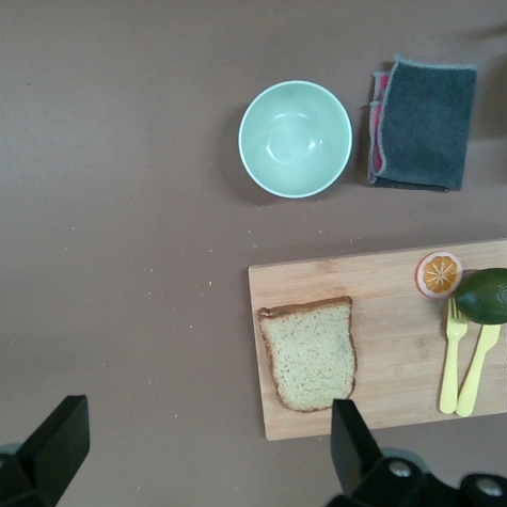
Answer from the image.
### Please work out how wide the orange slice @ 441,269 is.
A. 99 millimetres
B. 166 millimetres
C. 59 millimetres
C

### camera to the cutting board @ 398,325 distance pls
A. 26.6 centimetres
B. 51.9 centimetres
B

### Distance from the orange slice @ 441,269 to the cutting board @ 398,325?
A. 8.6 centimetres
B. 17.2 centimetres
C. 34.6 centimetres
A

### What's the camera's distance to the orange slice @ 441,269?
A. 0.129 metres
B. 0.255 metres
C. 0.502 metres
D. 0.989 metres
C

